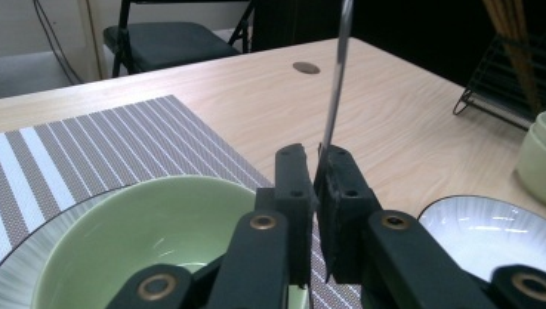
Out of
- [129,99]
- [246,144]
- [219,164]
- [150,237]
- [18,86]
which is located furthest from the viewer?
[18,86]

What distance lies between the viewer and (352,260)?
7.4 cm

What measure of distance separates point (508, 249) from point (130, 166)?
34.9 centimetres

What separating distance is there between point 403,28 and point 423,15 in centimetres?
9.4

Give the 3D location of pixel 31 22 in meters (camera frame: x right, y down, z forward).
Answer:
(-0.884, -0.483, 1.181)

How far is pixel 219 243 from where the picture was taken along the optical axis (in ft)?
0.702

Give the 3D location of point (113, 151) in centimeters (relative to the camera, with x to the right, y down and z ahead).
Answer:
(-15.6, -0.3, 31.6)

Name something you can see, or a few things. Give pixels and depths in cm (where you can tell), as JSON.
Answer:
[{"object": "bowl", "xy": [135, 232], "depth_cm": 19.1}, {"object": "spoon", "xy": [336, 70]}, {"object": "plate", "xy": [486, 229], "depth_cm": 28.4}]

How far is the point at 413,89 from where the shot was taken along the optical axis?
0.559 metres

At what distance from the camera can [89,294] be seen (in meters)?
0.164

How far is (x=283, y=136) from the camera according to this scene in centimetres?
38.2

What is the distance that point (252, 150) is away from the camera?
0.353 m

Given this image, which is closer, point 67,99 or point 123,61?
point 67,99

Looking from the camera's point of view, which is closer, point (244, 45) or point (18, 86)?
point (244, 45)

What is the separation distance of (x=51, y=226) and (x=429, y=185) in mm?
351

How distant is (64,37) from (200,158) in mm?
1319

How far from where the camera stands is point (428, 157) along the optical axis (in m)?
0.398

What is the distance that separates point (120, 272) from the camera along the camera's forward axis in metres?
0.184
